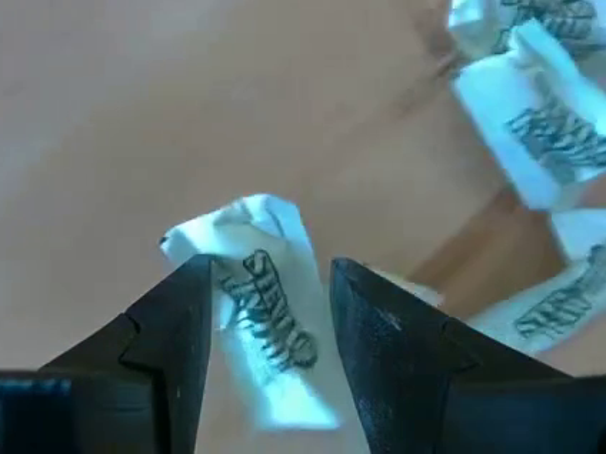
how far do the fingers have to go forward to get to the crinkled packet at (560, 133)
about 0.8 in
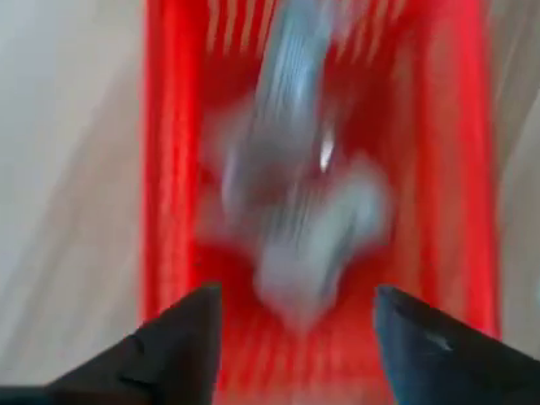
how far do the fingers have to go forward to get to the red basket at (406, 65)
about 3.8 in
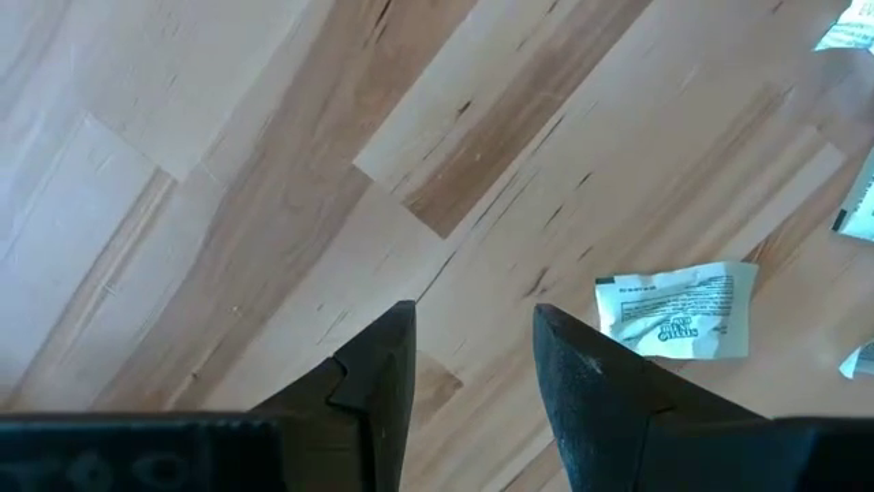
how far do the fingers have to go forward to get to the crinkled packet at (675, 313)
about 1.9 in
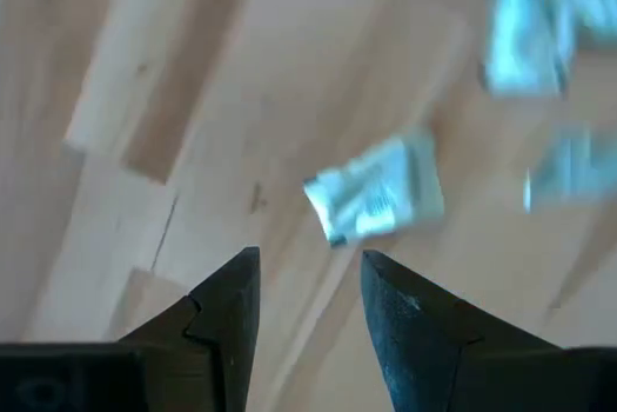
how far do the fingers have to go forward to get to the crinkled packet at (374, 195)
about 2.3 in
